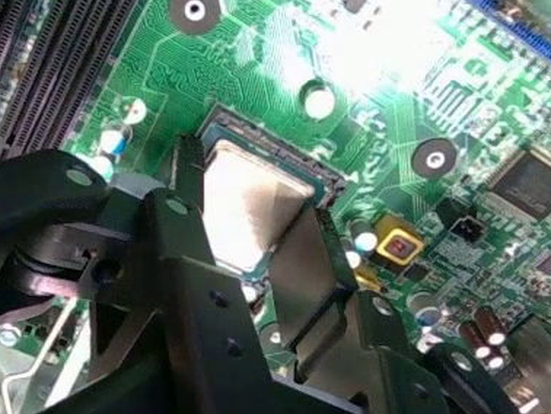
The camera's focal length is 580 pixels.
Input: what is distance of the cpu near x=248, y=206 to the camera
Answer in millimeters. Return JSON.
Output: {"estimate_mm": 158}
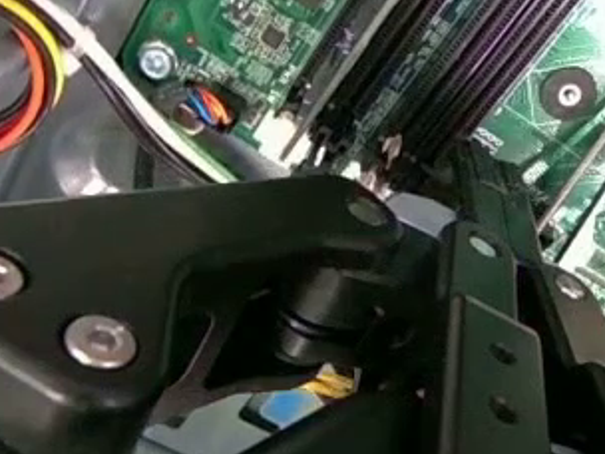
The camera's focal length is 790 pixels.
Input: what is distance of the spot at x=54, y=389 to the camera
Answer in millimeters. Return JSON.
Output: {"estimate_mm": 70}
